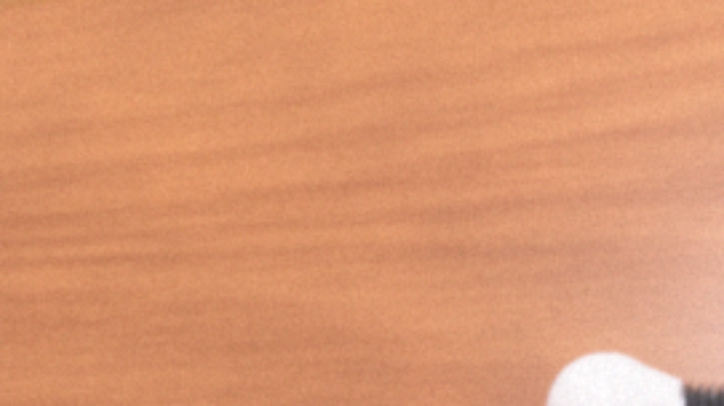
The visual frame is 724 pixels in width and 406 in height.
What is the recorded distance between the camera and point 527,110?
24.1 centimetres

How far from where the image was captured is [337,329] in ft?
0.753

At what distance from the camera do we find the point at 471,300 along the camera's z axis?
0.221 metres

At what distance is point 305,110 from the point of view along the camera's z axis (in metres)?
0.266

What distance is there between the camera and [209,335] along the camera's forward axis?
241 mm
